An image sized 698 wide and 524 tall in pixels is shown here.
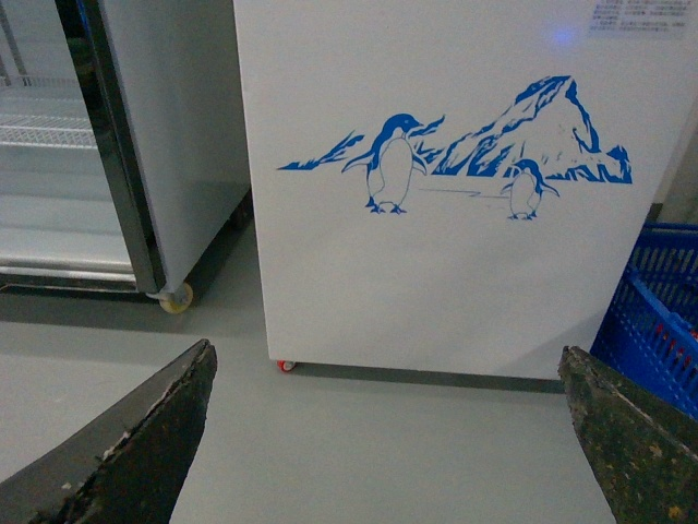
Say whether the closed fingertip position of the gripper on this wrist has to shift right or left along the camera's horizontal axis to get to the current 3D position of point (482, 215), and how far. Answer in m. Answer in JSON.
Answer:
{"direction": "right", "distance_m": 0.157}

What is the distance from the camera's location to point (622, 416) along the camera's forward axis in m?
0.08

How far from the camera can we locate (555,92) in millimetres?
467

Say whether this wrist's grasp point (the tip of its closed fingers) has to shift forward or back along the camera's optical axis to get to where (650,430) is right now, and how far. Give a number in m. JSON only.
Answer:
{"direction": "back", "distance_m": 0.029}

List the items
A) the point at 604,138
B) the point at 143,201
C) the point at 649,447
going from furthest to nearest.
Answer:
the point at 143,201
the point at 604,138
the point at 649,447

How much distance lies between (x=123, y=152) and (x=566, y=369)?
0.66 meters

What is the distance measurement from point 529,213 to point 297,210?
0.951 feet

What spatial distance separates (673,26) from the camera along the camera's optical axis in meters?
0.43

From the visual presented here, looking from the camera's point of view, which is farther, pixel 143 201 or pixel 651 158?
pixel 143 201

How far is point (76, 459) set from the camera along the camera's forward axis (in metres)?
0.06

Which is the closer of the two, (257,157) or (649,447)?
(649,447)

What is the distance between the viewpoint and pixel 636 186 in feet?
1.66

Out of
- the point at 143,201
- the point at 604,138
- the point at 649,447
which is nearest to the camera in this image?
the point at 649,447

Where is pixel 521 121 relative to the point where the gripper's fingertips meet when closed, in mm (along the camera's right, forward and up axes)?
(185, 383, 185)

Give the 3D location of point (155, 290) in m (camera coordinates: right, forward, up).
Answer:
(-0.326, 0.732, -0.039)

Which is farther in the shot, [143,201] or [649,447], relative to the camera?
[143,201]

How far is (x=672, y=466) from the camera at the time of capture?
0.228 feet

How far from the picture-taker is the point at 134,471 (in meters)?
0.07

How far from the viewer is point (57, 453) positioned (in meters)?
0.07

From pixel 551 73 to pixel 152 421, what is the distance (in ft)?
1.69

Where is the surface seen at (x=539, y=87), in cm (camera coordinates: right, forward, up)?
(20.6, 46.6, 19.4)

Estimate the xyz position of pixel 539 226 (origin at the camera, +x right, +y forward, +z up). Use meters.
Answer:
(0.237, 0.539, 0.052)

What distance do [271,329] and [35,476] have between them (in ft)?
1.93

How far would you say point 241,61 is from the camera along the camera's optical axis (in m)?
0.48

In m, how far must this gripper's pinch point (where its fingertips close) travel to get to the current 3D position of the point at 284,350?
0.57

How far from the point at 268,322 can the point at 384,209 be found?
0.24 metres

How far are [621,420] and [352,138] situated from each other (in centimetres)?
46.9
